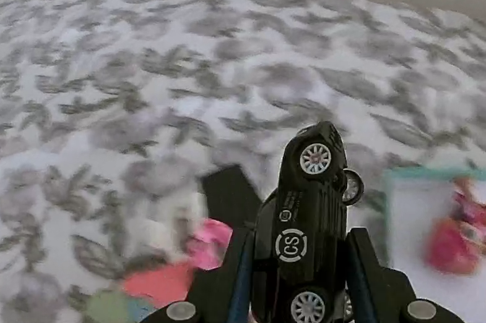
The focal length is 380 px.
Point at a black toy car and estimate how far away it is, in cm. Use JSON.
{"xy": [298, 268], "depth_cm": 9.8}
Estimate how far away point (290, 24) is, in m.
0.454
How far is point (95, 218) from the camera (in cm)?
29.3
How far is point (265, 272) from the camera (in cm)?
10.4
